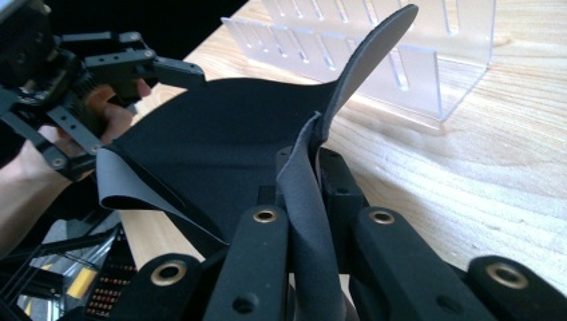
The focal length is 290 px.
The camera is 195 mm above the table.
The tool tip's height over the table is 112 mm.
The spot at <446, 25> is 36 mm above the table.
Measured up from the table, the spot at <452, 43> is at 21 mm.
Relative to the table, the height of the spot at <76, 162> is 106 mm.
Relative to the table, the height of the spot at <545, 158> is 0 mm.
